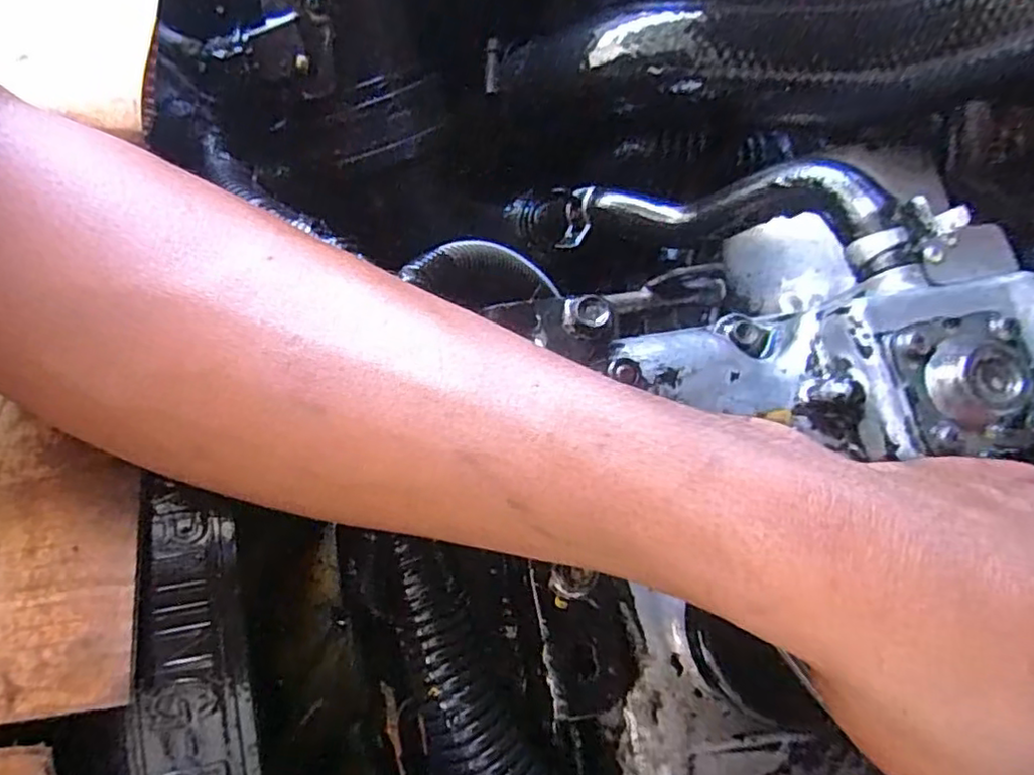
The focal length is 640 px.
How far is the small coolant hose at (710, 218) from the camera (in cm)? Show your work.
Opposite edges: (505, 208), (917, 248)
Real span ≈ 19.6 cm
Span in the image = sqrt((917 - 505)^2 + (248 - 208)^2) = 414 px
Distance = focal length * real span / span in the image = 640 * 19.6 / 414 = 30.3 cm
